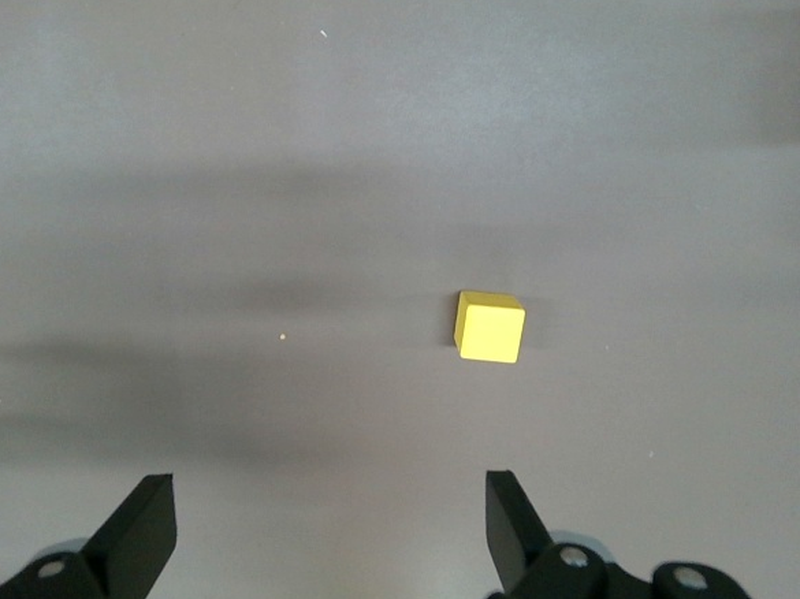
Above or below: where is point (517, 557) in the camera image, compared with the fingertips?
below

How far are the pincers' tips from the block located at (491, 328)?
0.317 m

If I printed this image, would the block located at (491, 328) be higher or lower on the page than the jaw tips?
higher

